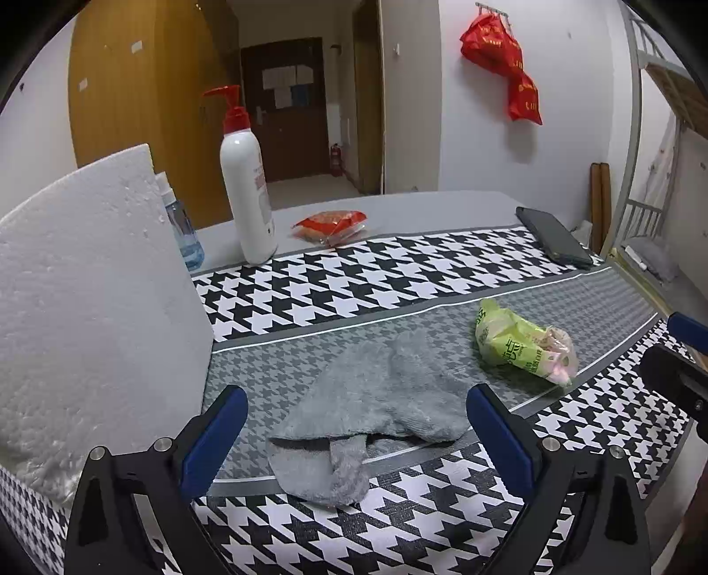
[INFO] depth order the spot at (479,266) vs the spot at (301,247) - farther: The spot at (301,247).
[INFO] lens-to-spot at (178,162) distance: 40.8 inches.
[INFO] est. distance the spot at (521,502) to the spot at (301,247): 12.6 inches.
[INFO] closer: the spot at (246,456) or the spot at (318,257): The spot at (246,456).
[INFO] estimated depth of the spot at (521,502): 3.9 inches.
